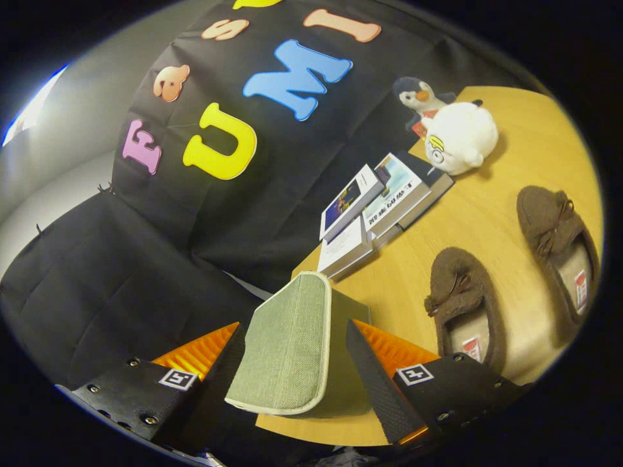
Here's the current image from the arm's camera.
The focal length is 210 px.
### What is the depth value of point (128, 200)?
85.1 cm

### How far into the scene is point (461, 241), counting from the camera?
28.3 cm

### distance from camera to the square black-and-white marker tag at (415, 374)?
6.2 cm

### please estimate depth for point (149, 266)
75.6 cm

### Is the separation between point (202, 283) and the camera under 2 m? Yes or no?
Yes

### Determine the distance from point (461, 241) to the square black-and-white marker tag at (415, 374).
30.1 cm

